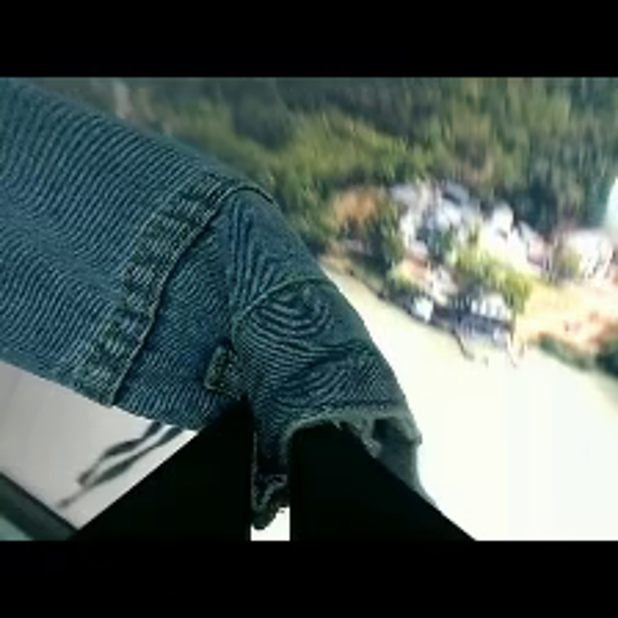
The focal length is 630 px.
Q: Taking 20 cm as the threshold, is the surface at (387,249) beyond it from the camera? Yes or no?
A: Yes
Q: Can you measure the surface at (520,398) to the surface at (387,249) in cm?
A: Approximately 14.8 cm
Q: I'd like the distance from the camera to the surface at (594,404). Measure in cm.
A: Approximately 43.4 cm
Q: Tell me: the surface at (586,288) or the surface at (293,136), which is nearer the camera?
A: The surface at (586,288)
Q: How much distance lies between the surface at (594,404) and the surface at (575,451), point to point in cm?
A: Approximately 3.5 cm
